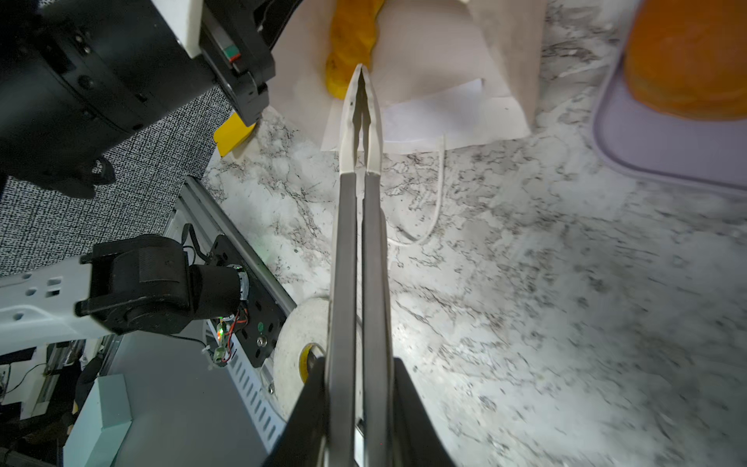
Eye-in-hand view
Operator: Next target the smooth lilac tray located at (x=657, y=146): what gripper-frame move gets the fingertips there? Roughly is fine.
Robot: right 184mm, up 55mm, forward 100mm
